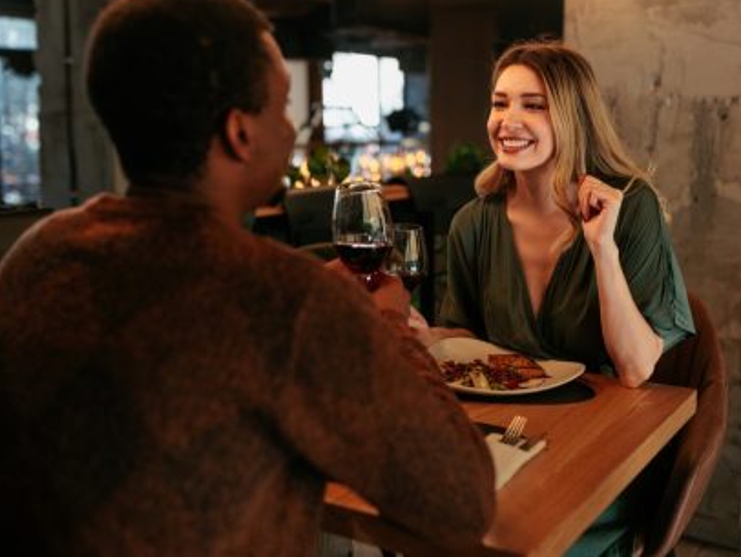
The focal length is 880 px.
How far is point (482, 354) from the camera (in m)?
1.65
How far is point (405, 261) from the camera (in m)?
1.43
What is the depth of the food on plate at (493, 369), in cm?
155.5
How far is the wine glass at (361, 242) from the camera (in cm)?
137.5
